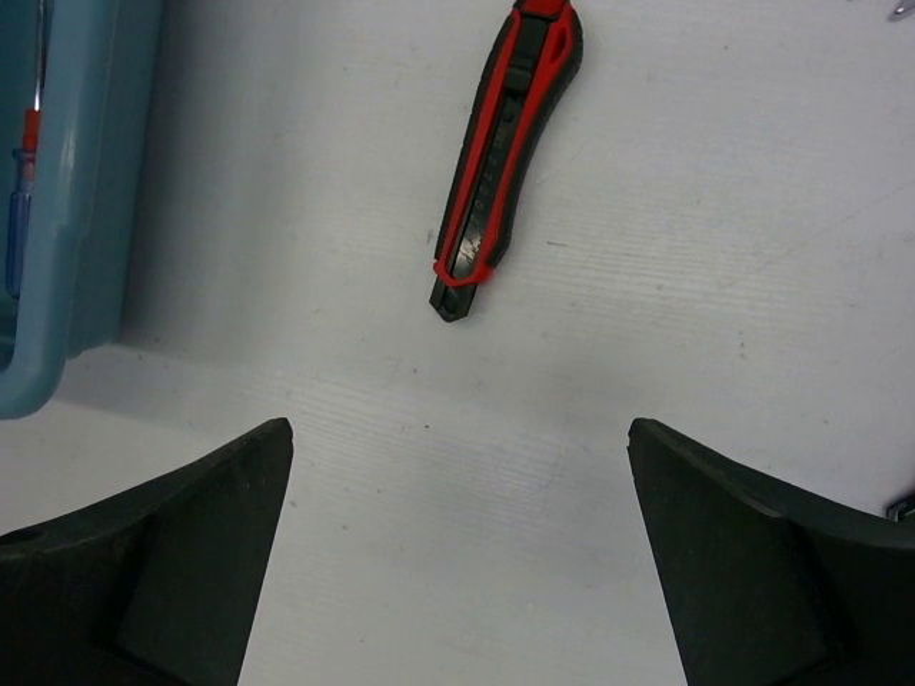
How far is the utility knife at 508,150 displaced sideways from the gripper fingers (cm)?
I'd say 2.3 cm right.

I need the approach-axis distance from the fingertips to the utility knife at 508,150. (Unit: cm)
15.6 cm or so.

